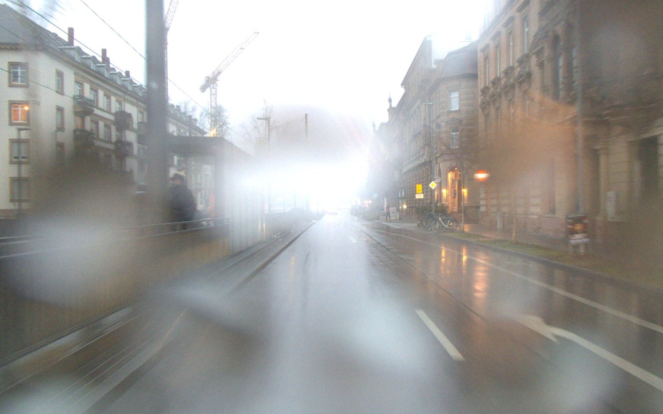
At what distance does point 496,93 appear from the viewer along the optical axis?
3849 centimetres

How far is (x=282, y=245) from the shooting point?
22.1 meters

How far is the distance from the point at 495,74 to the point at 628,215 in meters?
20.6

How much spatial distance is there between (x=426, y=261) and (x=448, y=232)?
9083 mm

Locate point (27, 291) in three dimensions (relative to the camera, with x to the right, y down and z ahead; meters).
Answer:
(-2.27, 0.60, 4.64)

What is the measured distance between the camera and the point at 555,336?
7.45 metres

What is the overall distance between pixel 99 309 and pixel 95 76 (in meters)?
63.5

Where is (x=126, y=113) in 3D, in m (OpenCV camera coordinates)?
(-23.69, -10.31, 71.38)

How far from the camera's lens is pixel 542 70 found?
97.8ft

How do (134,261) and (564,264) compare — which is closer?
(134,261)

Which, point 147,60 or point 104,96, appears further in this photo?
point 104,96

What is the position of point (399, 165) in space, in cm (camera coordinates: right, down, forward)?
(494, -287, 4425)

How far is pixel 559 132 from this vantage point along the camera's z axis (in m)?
24.6

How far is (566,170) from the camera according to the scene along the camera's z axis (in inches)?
1041

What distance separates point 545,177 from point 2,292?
1147 inches

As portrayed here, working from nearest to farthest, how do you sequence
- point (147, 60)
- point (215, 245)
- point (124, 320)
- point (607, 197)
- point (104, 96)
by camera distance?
point (124, 320)
point (147, 60)
point (215, 245)
point (607, 197)
point (104, 96)

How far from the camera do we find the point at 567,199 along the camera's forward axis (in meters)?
26.8

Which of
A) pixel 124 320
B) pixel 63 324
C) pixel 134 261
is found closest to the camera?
pixel 63 324

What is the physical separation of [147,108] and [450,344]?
222 inches

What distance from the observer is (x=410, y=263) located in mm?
45881

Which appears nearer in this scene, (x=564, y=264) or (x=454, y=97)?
(x=564, y=264)

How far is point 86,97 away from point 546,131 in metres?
50.5

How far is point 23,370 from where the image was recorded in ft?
15.0
